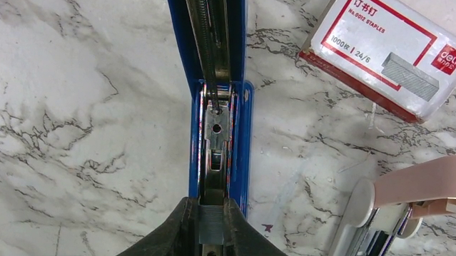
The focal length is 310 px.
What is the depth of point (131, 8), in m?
0.160
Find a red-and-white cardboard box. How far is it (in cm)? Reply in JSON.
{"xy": [377, 45], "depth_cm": 13.8}
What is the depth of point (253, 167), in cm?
17.7
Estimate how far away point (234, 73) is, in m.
0.125
